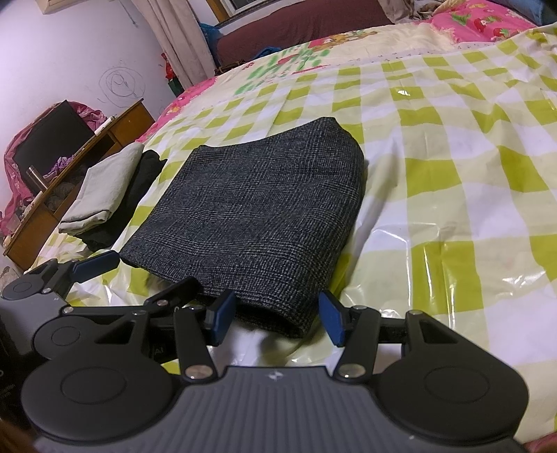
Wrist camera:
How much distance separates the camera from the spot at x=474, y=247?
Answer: About 0.153 m.
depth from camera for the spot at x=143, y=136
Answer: About 1.070 m.
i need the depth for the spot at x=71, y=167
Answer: About 1.098 m.
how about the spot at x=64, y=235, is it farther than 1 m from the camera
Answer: No.
